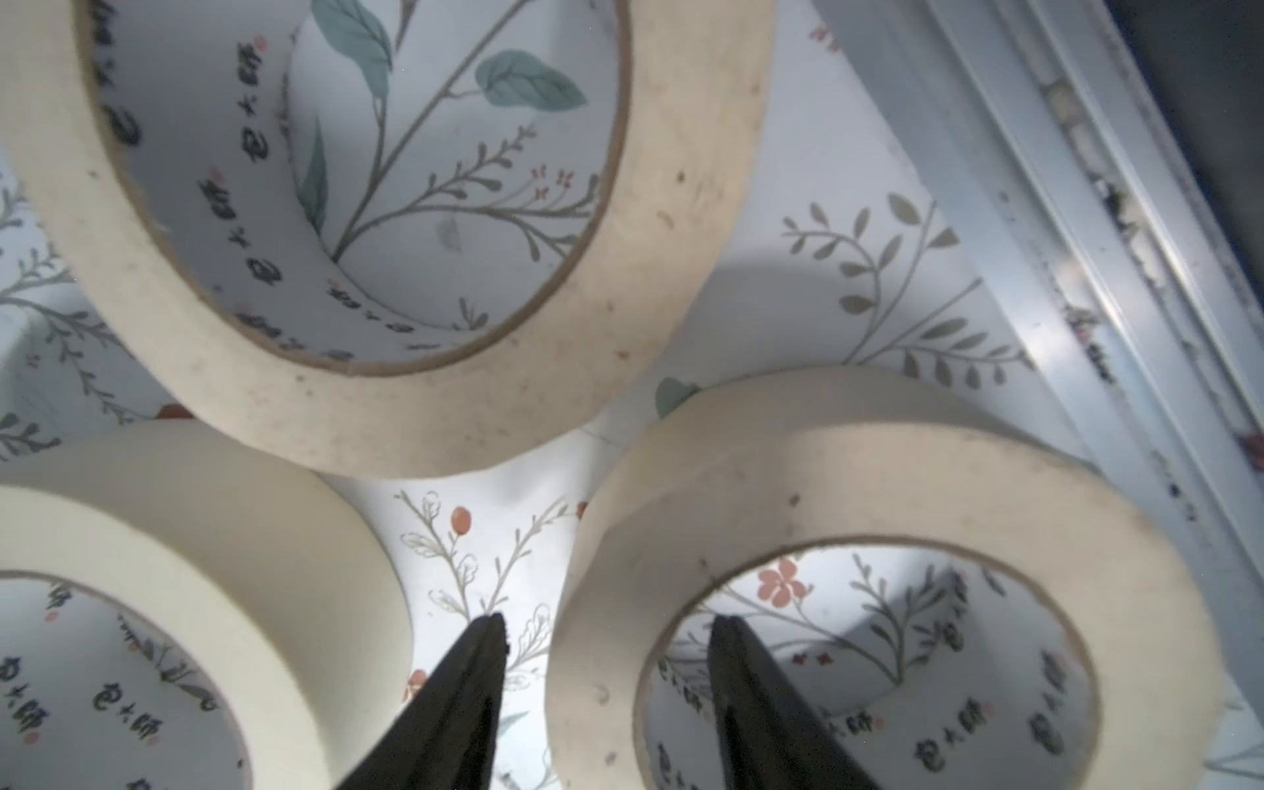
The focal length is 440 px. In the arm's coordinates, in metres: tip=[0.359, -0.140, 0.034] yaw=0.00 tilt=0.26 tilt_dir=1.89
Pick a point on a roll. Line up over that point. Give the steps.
Roll: pixel (968, 686)
Spot straight below the gripper: (617, 641)
Gap right in the image: about 0.083 m
Gap up in the image: about -0.016 m
Image right, in the arm's axes = (cos(yaw), sin(yaw)) = (cos(0.00), sin(0.00)) = (1.000, 0.000)
Image up, in the arm's axes = (-sin(yaw), cos(yaw)) = (0.000, 1.000)
Move = gap right * image right + gap up * image up = 0.083 * (1.000, 0.000) + (-0.016) * (0.000, 1.000) = (0.083, -0.016) m
Target = tip + move = (0.359, -0.140) + (0.083, -0.016) = (0.442, -0.156) m
Length of the move = sqrt(0.083^2 + (-0.016)^2) = 0.085 m
Lined up before the move (within 0.02 m)? 0.085 >= 0.02, so no
